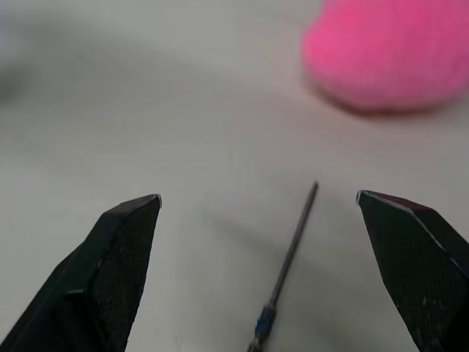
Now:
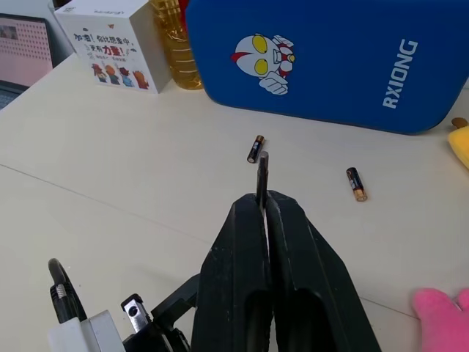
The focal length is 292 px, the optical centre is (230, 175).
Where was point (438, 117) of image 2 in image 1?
out of view
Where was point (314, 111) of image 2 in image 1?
out of view
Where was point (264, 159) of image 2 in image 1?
moved
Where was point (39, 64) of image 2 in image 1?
out of view
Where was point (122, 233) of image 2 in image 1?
out of view
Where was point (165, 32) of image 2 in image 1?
out of view
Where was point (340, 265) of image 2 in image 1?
on the gripper
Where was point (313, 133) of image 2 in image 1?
out of view
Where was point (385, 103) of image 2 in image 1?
out of view
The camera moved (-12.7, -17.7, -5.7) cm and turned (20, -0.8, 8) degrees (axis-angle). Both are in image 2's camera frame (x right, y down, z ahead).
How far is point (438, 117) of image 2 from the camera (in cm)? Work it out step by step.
Match in image 1: out of view, so can't triangulate
Depth by eye ≈ 40.3 cm
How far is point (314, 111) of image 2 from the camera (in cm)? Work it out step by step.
Match in image 1: out of view, so can't triangulate
Depth by eye ≈ 47.4 cm
